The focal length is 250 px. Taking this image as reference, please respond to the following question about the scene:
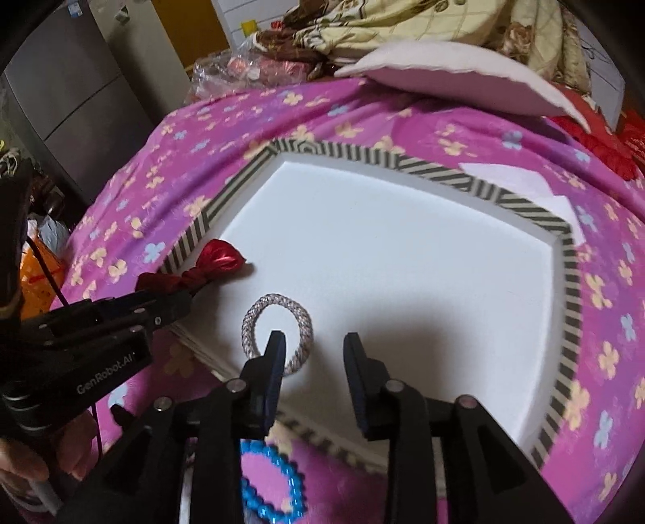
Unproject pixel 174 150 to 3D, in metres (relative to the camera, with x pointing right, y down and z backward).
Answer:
(-0.298, -0.273, -0.427)

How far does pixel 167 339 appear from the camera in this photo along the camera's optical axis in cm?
20.2

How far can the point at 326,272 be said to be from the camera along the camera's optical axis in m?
0.196

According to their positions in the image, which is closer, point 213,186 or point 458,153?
point 458,153

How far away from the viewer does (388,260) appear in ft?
0.618

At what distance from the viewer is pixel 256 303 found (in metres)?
0.191

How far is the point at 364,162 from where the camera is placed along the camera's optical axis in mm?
225

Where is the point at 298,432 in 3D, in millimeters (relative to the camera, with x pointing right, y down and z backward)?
(-7, 82, -111)

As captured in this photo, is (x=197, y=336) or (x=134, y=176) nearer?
(x=197, y=336)

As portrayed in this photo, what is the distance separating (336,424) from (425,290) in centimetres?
11.3

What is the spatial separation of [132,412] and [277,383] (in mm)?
202

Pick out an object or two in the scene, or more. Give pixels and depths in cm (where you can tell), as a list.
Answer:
- red bow (210, 262): 19.5 cm
- blue beaded bracelet (270, 484)
- pale braided bracelet (305, 329)

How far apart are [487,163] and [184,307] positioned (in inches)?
13.83

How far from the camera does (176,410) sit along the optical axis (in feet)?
0.218

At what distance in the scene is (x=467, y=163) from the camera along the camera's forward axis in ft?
0.748

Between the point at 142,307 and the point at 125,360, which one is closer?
the point at 125,360

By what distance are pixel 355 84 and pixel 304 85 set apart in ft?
0.508

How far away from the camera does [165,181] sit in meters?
0.364
